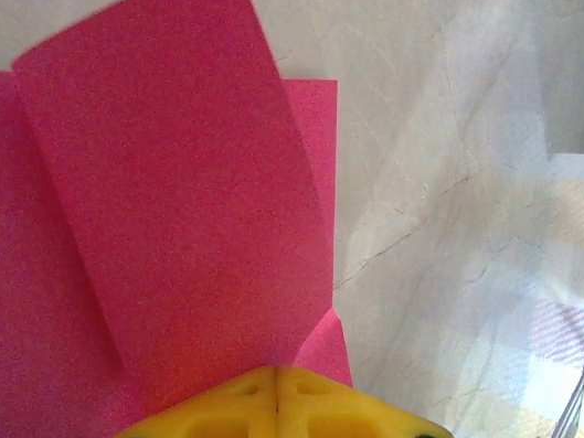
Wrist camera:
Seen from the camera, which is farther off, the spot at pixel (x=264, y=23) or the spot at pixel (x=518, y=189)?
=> the spot at pixel (x=518, y=189)
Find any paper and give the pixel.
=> (x=170, y=205)
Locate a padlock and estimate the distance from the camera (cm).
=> not in the image
